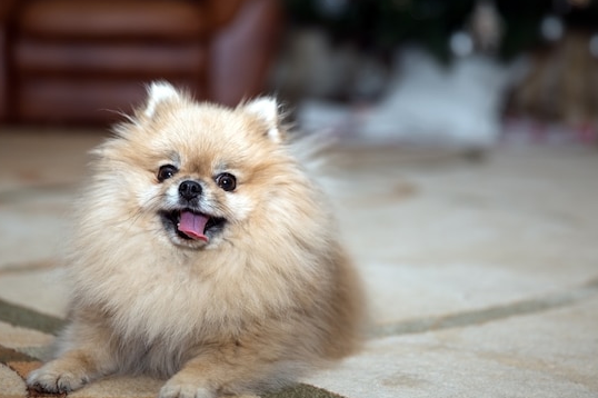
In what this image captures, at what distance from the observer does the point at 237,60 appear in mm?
4667

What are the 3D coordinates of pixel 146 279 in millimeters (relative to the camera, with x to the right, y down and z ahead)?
(-259, 136, 1378)

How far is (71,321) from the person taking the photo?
4.78ft

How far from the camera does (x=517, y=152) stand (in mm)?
4601

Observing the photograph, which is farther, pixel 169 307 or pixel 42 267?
pixel 42 267

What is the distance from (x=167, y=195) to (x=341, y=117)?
3.77 metres

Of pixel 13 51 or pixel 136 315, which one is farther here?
pixel 13 51

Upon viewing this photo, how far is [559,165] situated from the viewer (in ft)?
13.8

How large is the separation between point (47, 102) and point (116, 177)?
351 cm

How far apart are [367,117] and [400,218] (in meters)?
2.30

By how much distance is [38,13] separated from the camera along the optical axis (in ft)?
15.0

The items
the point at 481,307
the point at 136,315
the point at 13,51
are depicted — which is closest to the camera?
the point at 136,315

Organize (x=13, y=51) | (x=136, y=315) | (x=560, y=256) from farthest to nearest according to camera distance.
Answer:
(x=13, y=51) > (x=560, y=256) > (x=136, y=315)

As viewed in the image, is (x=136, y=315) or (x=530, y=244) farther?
(x=530, y=244)

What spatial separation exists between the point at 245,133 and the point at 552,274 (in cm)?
112

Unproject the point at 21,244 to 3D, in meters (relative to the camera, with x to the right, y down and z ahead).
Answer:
(-0.78, 0.13, 2.30)

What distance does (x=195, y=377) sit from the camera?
1237 millimetres

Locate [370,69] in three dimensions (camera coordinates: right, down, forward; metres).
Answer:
(0.47, -0.85, 5.37)

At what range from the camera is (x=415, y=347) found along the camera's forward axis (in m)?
1.59

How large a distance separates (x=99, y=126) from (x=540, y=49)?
2798mm

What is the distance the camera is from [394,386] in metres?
1.35

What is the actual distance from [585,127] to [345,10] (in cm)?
167

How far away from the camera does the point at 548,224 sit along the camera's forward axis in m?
2.86
